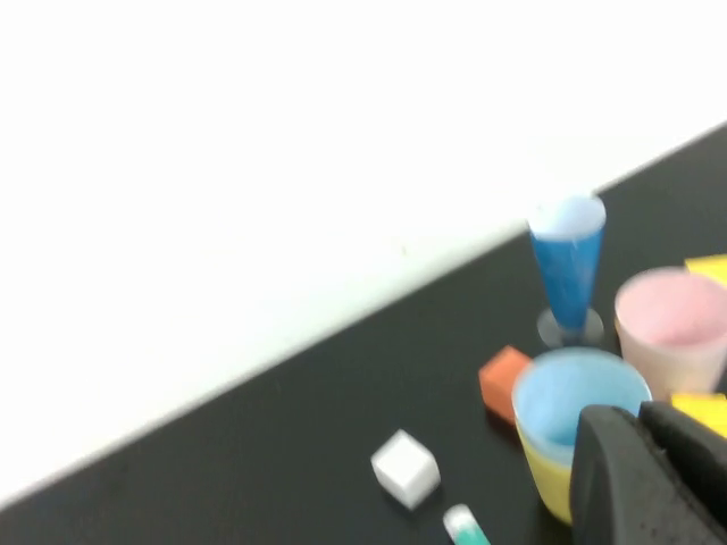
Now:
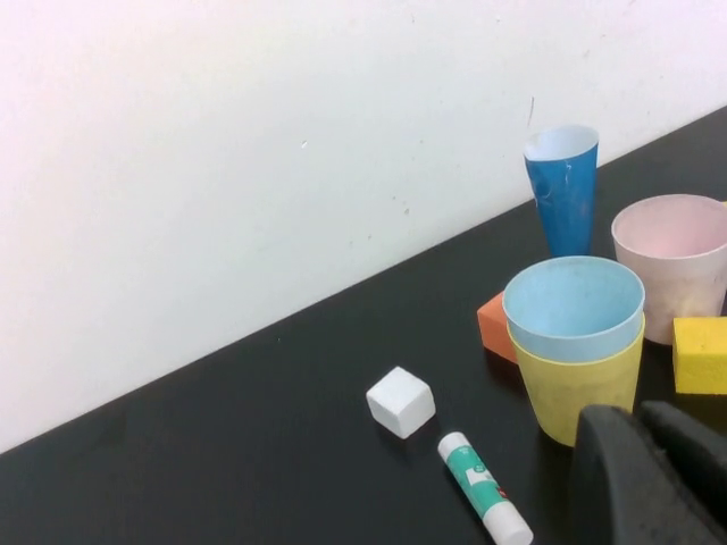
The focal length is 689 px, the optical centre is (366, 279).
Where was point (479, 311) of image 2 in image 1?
[481, 372]
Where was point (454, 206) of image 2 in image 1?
[453, 241]
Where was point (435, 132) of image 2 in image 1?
[436, 174]
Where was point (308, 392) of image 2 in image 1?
[313, 449]
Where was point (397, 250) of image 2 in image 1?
[395, 286]
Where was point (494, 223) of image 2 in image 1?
[491, 256]
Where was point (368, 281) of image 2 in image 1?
[367, 318]
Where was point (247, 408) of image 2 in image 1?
[253, 464]
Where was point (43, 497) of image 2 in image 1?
out of view
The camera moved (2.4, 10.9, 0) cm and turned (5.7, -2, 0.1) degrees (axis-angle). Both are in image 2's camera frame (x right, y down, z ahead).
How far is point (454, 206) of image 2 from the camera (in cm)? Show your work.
Same point in image 1: (453, 241)
Lens distortion: small
Without the rotation = (453, 241) rotated by (-5.7, 2, -0.1) degrees = (478, 309)
Disparity in y = 309 - 206 = 103 px
Pixels from centre = 309 - 279 = 30 px
Depth = (focal length * move down - pixels from centre * move ahead) / disparity = (689 * 10.9 - 30 * 0) / 103 = (7510.1 - 0) / 103 = 7510.1 / 103 = 72.9 cm
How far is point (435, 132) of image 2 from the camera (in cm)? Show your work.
Same point in image 1: (436, 174)
Lens distortion: small
Without the rotation = (436, 174) rotated by (-5.7, 2, -0.1) degrees = (459, 243)
Disparity in y = 243 - 132 = 111 px
Pixels from centre = 243 - 279 = -36 px
Depth = (focal length * move down - pixels from centre * move ahead) / disparity = (689 * 10.9 - (-36) * 0) / 111 = (7510.1 - 0) / 111 = 7510.1 / 111 = 67.7 cm
